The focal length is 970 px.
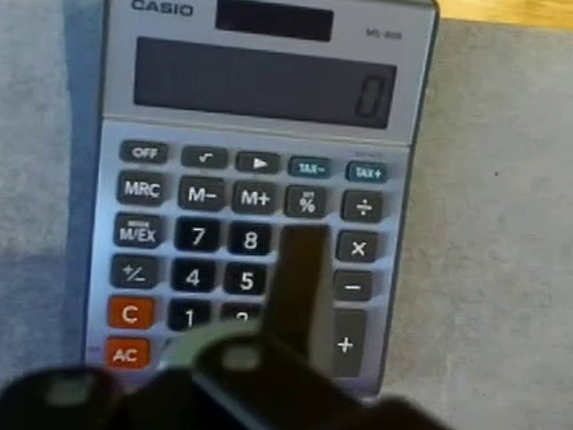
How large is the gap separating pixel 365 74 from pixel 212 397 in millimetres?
213

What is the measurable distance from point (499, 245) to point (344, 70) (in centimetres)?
9.3

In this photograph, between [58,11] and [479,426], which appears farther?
[479,426]

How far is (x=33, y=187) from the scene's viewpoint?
0.333 meters

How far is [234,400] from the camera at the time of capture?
11.0cm

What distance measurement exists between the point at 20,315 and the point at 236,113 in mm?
101

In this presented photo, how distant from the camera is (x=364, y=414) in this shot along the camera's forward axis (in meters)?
0.098

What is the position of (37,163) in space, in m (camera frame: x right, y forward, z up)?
(-0.080, 0.331, 0.017)

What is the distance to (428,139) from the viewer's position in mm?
341

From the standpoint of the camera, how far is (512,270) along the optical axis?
355 millimetres

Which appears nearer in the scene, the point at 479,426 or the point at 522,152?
the point at 522,152

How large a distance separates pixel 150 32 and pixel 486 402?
0.185 meters

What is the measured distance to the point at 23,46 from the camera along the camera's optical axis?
322 mm

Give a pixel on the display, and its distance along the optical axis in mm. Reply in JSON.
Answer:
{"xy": [261, 81], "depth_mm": 311}

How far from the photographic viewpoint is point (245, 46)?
1.004 feet

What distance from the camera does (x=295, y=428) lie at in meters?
0.100

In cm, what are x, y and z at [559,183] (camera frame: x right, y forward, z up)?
(10.0, 34.8, 1.2)
